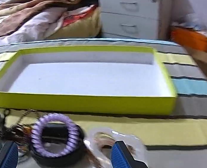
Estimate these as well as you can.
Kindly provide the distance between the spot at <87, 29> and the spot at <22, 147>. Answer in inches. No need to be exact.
39 in
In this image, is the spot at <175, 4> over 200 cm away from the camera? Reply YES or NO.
NO
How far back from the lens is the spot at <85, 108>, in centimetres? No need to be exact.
24 cm
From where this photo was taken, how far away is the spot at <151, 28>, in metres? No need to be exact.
1.01 m
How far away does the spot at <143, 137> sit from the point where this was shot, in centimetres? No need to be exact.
22 cm
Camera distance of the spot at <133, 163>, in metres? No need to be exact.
0.09 m
